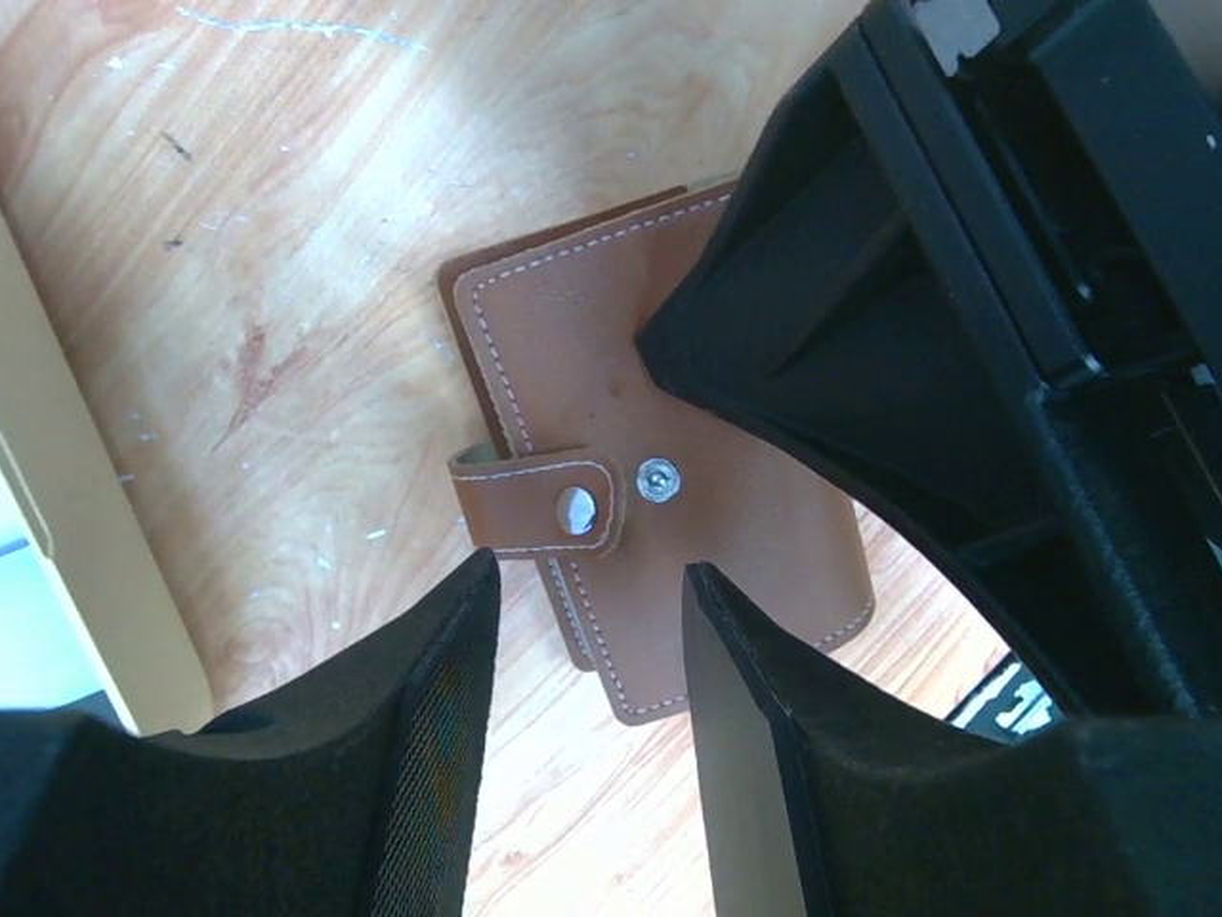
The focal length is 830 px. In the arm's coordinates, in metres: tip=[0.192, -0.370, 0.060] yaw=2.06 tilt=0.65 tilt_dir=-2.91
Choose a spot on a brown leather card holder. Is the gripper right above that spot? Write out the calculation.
Brown leather card holder: at (617, 488)
Spot straight below the gripper: (576, 538)
Gap right in the picture ≈ 0.008 m
Gap up in the picture ≈ 0.009 m
Picture right, in the arm's axes = (cos(yaw), sin(yaw)) = (cos(2.06), sin(2.06)) = (-0.470, 0.883)
Picture up, in the arm's axes = (-sin(yaw), cos(yaw)) = (-0.883, -0.470)
Move = gap right × picture right + gap up × picture up = 0.008 × (-0.470, 0.883) + 0.009 × (-0.883, -0.470) = (-0.012, 0.003) m
New position = tip + move = (0.192, -0.370) + (-0.012, 0.003) = (0.180, -0.367) m
Distance to move = √((-0.012)² + 0.003²) = 0.012 m
Lined up (within 0.02 m)? 0.012 < 0.02, so yes
